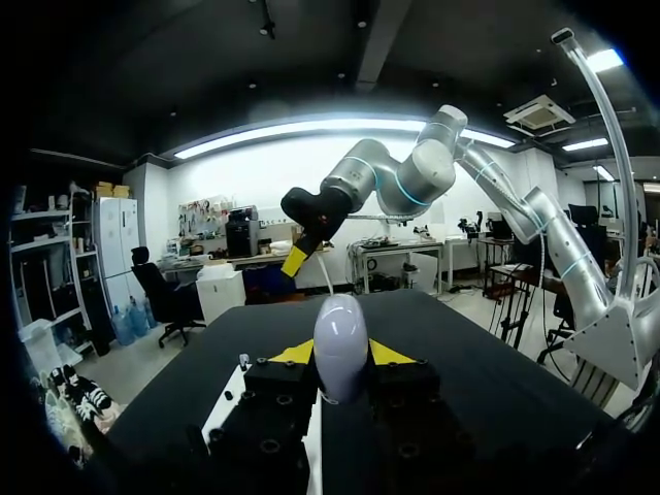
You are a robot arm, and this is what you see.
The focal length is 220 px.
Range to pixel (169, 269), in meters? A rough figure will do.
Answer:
~2.36 m.
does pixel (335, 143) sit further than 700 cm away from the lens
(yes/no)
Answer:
No.
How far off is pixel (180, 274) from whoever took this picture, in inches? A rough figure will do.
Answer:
~114 in.
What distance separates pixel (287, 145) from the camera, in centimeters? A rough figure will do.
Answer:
~294 cm.
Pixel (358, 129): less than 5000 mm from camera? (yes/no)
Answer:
Yes.
